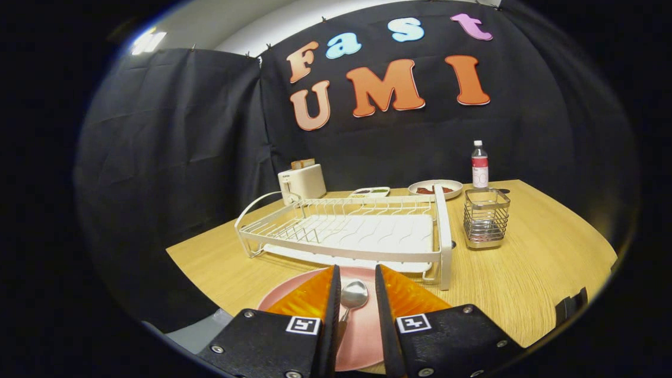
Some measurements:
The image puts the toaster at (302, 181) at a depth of 70.8 cm.
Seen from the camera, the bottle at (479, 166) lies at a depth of 51.5 cm.
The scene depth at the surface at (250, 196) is 113.3 cm.
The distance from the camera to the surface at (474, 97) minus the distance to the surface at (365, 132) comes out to -29.9 cm.
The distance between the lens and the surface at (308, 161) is 80.5 cm.
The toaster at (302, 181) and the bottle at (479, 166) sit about 63.2 cm from each other.
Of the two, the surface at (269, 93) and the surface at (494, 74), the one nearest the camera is the surface at (494, 74).
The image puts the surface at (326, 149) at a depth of 100.8 cm.
